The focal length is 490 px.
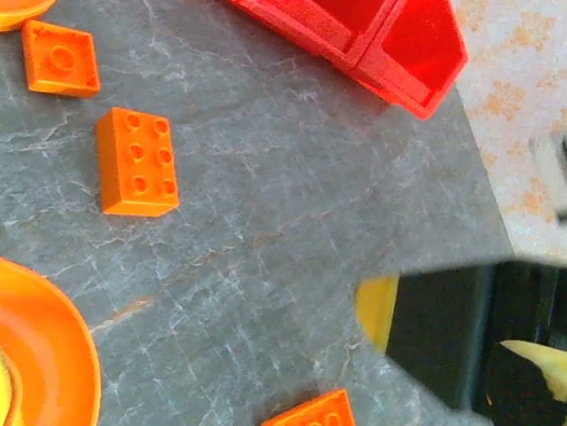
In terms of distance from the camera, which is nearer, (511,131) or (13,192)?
(13,192)

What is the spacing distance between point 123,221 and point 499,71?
2.026 feet

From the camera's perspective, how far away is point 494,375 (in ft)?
0.312

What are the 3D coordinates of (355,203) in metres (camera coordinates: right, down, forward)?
(0.056, -0.008, 0.393)

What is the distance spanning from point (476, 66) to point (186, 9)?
1.716 feet

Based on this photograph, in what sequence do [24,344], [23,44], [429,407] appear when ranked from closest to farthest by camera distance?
[24,344] < [23,44] < [429,407]

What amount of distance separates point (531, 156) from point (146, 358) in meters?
0.601

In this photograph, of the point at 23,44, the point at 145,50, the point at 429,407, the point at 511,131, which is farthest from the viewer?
the point at 511,131

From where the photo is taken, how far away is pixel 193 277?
10.01 inches

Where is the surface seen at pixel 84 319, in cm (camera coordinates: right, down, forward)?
(-8.5, 4.6, 20.5)

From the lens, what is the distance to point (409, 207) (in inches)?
18.03

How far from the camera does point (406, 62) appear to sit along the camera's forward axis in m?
0.493

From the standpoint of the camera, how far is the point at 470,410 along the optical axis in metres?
0.191

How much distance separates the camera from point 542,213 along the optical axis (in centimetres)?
65.4

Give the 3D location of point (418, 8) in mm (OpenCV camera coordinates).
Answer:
(135, -207, 496)

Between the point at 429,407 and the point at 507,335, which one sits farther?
the point at 429,407

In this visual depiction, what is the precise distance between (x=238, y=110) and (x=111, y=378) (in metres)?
0.185

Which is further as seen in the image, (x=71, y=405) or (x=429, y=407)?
(x=429, y=407)

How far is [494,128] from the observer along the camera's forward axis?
2.269 ft

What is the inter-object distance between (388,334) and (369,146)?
25.6 cm

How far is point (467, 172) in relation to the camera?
1.964 feet

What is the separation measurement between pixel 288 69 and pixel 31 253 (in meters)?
0.250

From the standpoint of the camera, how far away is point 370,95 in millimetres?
472
